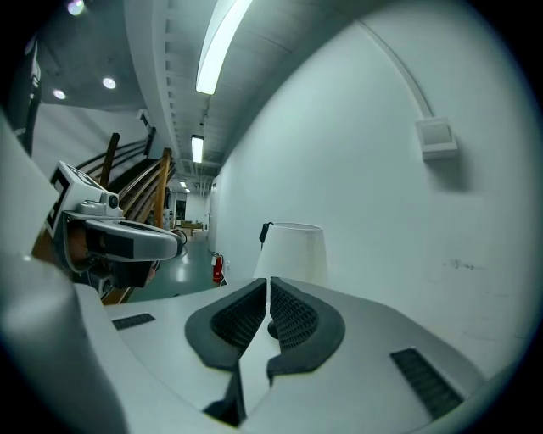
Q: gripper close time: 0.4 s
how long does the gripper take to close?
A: The gripper close time is 0.4 s.
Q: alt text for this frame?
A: Wrist-camera view down an indoor corridor
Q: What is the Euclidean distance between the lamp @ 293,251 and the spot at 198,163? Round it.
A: 405 cm
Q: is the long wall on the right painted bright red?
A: No, it's white.
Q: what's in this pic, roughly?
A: A fisheye view past dark gripper fingers shows a white tapered object, a pale wall, a robot arm on the left, and a long corridor with ceiling lights.
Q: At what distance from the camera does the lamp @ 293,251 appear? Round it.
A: 25 cm
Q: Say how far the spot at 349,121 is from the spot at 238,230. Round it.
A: 127 cm
